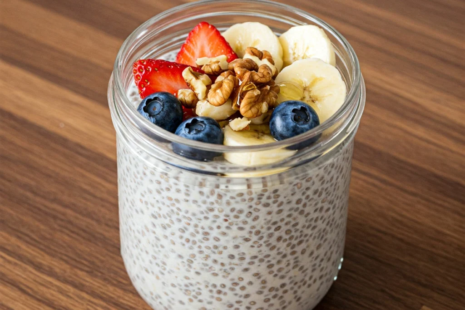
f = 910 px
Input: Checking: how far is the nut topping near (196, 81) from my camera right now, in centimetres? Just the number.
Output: 37
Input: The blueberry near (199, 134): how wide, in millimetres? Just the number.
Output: 17
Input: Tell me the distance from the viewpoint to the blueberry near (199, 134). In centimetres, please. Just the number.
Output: 34
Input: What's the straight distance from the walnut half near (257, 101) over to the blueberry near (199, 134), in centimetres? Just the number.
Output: 3
